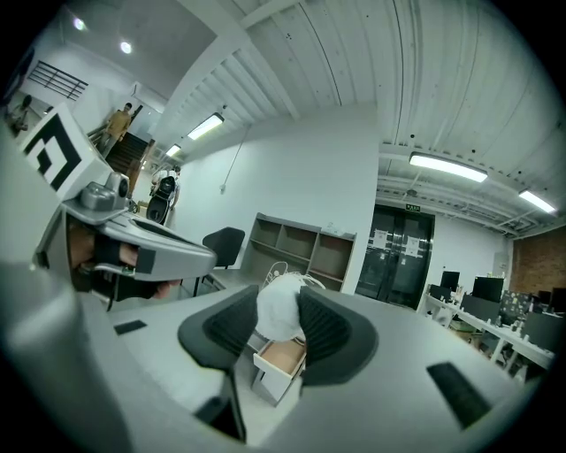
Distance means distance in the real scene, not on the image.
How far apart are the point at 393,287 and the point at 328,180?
3352 mm

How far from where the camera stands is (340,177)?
41.97 inches

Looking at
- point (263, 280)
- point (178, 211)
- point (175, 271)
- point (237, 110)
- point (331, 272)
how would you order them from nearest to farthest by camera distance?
point (175, 271), point (331, 272), point (263, 280), point (237, 110), point (178, 211)

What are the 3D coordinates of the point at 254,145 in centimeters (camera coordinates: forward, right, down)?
(181.8, -41.1, -116.0)

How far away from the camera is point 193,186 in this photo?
8.616ft

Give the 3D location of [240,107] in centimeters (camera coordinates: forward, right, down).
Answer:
(171.7, -66.1, -187.5)

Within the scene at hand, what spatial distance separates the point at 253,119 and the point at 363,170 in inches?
81.09

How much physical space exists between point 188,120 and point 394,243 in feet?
18.169

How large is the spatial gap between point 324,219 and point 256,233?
25.57 inches

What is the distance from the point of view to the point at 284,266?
1132 millimetres

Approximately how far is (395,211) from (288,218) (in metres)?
3.399

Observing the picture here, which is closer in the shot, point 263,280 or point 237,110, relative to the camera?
point 263,280

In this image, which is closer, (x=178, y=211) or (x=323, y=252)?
(x=323, y=252)

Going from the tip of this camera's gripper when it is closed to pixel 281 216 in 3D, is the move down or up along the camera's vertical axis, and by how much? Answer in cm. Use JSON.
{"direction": "up", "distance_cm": 11.5}

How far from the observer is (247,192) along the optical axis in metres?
1.612

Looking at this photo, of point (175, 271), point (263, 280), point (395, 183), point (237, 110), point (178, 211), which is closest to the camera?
point (175, 271)

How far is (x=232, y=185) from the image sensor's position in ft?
5.987

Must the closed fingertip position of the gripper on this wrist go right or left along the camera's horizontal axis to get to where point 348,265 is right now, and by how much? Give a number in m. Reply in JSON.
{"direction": "right", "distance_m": 0.438}

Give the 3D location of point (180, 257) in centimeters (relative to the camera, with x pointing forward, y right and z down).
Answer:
(8.9, -7.9, 2.7)

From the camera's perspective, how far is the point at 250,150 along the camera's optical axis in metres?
1.822

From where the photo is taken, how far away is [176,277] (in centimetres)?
8.7

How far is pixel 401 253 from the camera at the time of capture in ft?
8.567

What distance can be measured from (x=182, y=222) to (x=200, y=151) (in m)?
2.045

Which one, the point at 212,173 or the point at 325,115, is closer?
the point at 325,115

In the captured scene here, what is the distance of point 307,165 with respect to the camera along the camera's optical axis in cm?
126.3

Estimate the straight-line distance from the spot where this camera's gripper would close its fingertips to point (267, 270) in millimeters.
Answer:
1169

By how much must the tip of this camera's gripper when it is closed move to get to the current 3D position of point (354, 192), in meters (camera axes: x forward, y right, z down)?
(0.875, 0.590, -0.297)
